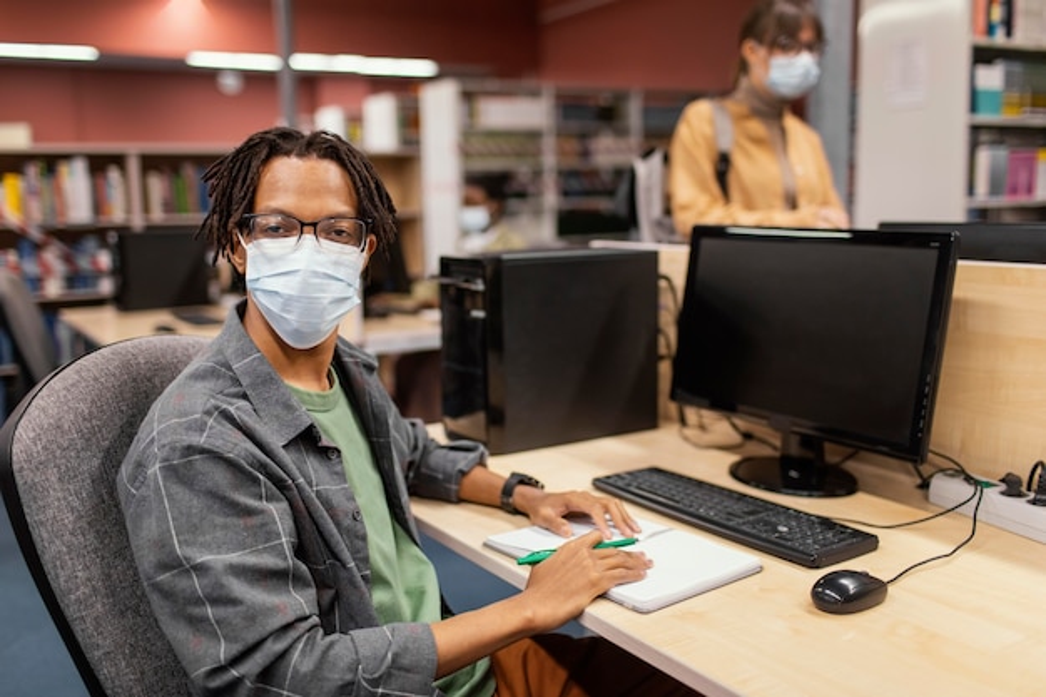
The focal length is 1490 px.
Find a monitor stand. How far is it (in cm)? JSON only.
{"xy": [796, 470], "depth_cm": 225.4}
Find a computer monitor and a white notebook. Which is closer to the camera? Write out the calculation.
Computer monitor: at (816, 345), depth ≈ 217.1 cm
White notebook: at (669, 564), depth ≈ 190.0 cm
Depths: 190.0 < 217.1
Closer: white notebook
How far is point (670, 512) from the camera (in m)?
2.084
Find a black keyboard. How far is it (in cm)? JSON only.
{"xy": [742, 517], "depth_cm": 203.3}
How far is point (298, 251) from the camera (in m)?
1.905
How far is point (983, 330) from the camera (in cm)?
209.4
